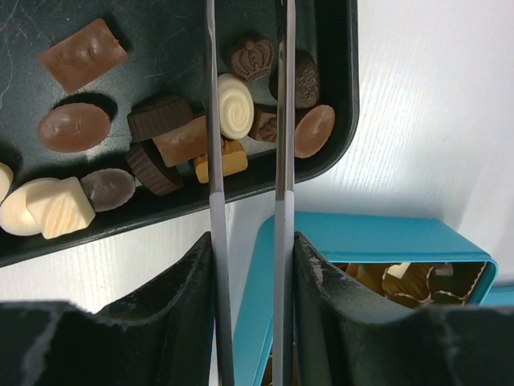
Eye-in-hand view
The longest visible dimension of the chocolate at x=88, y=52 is 0.03 m.
